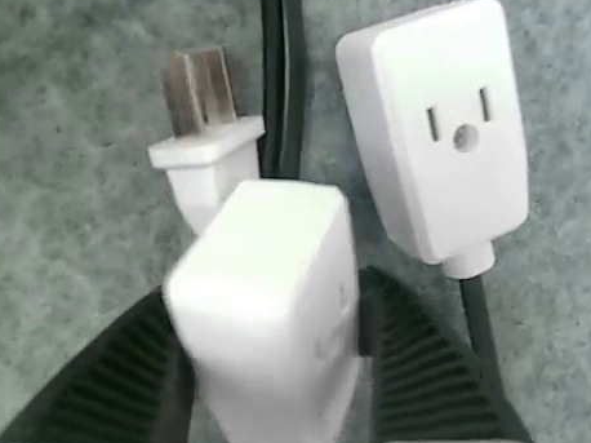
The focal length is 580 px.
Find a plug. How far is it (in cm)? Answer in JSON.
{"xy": [262, 275], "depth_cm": 9.7}
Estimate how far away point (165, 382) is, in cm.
9.6
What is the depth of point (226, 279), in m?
0.096
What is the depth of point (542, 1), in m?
0.136
